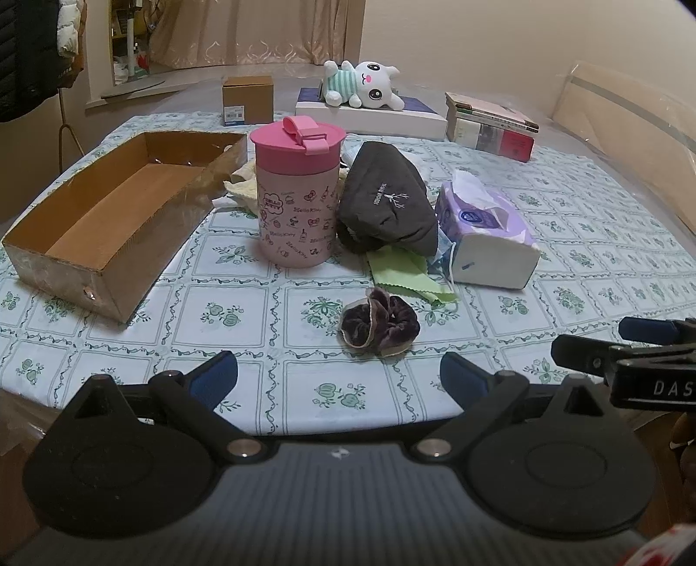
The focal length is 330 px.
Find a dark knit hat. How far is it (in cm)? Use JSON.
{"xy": [387, 200], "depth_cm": 32.5}
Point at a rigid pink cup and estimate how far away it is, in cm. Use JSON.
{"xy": [296, 196], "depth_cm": 28.7}
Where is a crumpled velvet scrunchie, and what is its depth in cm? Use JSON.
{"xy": [379, 325], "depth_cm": 24.8}
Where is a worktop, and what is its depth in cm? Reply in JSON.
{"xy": [131, 314], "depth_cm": 25.9}
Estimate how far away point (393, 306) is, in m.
0.27
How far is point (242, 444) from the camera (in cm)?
6.1
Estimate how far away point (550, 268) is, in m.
0.37
